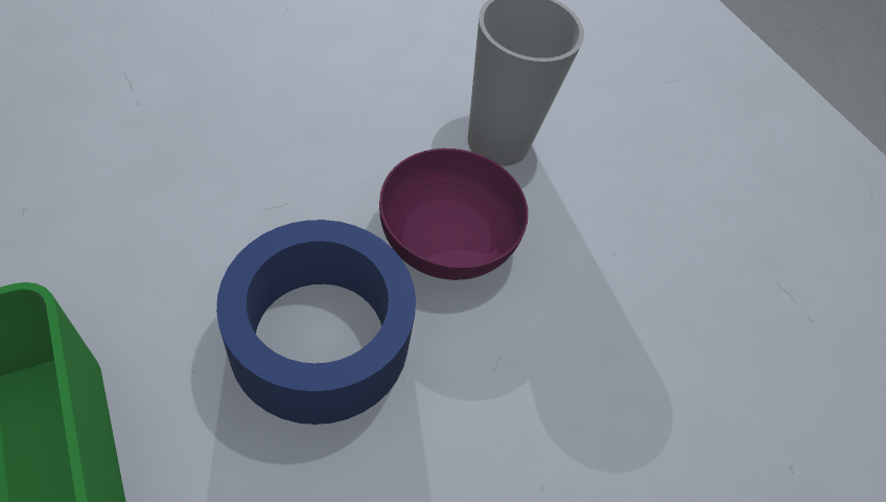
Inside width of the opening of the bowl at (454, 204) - 92 mm
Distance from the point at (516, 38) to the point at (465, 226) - 135 mm
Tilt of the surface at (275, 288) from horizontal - 90°
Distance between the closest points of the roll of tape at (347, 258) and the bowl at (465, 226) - 12 mm
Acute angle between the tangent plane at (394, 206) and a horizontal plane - 54°
